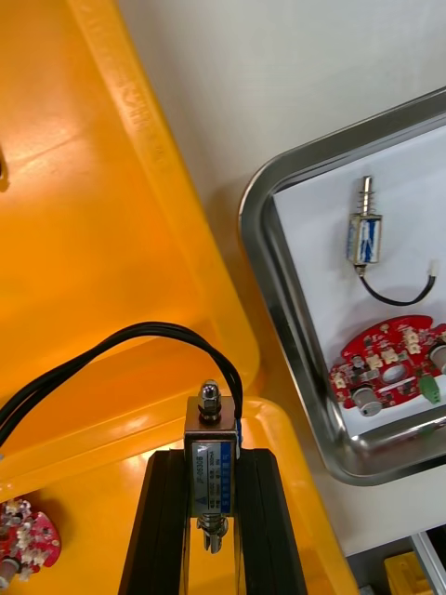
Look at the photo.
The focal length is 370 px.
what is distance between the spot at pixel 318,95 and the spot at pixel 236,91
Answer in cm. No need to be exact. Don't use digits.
five centimetres

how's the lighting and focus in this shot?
it's brightly lit and mostly clear, though a bit soft and grainy in places.

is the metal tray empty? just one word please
no

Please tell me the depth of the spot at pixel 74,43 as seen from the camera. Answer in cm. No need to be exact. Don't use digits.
nineteen centimetres

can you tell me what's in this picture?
a black gripper is holding a small metal part with dark wires over orange-yellow bins, next to a metal tray with a similar part and a red circuit board in it.

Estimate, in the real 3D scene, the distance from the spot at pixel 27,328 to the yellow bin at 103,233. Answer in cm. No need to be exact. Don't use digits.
nine centimetres

